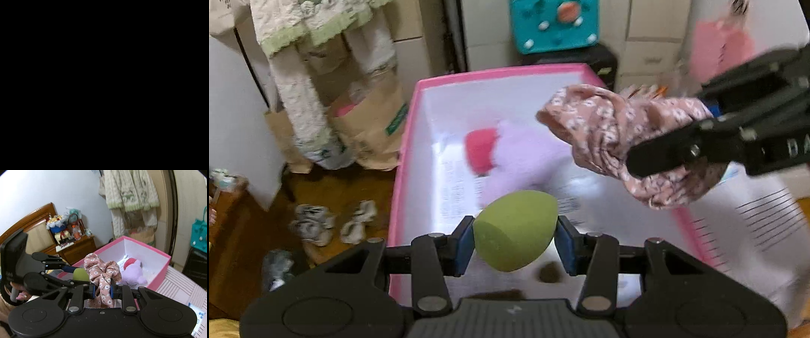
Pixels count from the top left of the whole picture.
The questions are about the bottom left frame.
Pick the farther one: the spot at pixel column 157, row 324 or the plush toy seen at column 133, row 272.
The plush toy seen at column 133, row 272.
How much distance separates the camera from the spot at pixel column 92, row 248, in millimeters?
~1136 millimeters.
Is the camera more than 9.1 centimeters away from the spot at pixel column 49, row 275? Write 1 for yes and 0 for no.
1
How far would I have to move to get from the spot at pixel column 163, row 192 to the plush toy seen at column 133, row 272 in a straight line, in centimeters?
~99.1 centimeters.
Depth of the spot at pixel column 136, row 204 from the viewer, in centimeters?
~72.6 centimeters.
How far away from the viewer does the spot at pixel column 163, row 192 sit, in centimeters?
~66.5 centimeters.
